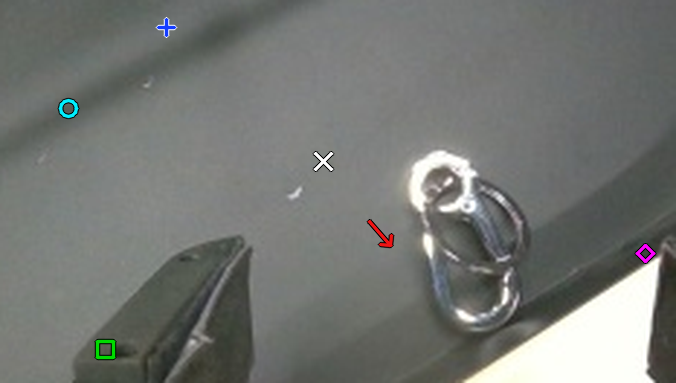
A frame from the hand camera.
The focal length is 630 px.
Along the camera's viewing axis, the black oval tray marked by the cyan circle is 17 cm out.
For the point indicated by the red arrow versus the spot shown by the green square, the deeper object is the point indicated by the red arrow.
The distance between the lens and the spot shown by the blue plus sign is 18 cm.
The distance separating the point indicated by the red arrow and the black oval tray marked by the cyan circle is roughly 9 cm.
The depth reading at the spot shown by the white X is 17 cm.
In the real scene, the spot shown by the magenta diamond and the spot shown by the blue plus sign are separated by 15 cm, point to point.
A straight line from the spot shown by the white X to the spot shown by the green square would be 11 cm long.
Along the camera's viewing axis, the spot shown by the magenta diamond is 17 cm out.
